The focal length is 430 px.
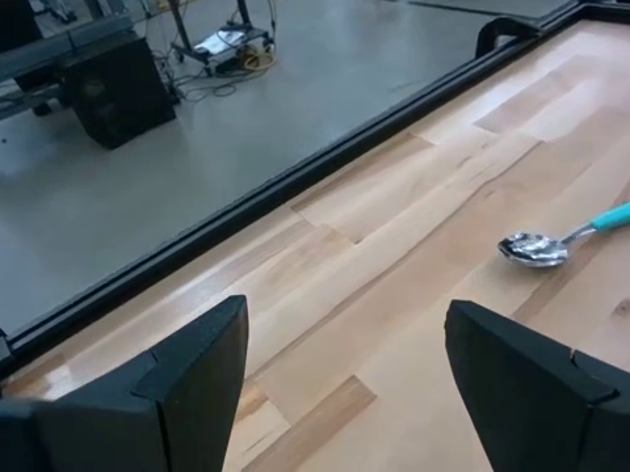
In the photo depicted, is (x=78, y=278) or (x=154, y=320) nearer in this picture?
(x=154, y=320)

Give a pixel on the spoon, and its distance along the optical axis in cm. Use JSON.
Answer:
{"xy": [600, 227], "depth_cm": 33.3}

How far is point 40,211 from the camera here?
217.1cm

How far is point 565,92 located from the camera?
0.496m

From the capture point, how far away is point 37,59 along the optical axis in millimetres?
2277

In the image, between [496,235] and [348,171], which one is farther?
[348,171]

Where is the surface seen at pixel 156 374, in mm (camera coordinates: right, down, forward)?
(-25, 21, 65)

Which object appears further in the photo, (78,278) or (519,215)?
(78,278)

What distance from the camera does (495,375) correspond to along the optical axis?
0.081 m

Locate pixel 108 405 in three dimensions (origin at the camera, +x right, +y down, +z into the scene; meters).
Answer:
(-0.028, 0.023, 0.056)

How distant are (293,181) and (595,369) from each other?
1.240 ft

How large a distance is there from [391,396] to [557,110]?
0.383 m

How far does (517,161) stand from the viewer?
1.371 ft

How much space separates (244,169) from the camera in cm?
215.6

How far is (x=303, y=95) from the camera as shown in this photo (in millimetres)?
2665

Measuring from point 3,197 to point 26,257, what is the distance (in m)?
0.694

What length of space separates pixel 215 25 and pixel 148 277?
3.779m

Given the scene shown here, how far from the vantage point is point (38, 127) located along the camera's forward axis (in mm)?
2937
